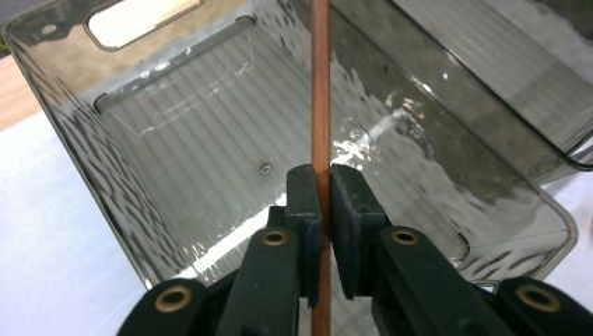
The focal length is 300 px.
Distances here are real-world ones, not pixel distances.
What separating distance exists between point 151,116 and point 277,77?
0.101 meters

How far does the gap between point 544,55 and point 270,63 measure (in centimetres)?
23.0

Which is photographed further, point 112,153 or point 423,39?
point 112,153

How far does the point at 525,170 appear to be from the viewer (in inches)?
6.18

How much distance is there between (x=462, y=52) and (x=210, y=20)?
0.698ft

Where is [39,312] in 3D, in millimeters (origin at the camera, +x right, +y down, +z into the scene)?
(-151, 86, 178)

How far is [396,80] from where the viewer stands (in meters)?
0.163

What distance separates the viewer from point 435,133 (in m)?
0.161

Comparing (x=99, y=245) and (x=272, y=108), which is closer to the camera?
(x=99, y=245)

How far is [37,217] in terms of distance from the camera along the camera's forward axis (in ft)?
0.652

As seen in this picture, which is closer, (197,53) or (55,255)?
(55,255)

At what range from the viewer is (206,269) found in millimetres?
189

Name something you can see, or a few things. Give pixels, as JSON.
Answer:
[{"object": "chopstick", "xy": [320, 84]}]

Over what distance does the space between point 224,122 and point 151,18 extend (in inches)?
3.63

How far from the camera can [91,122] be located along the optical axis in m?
0.206

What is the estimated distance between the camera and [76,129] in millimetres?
167

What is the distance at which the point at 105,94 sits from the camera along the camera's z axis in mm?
233

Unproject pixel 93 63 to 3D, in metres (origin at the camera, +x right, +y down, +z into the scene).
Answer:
(-0.146, -0.075, 0.217)
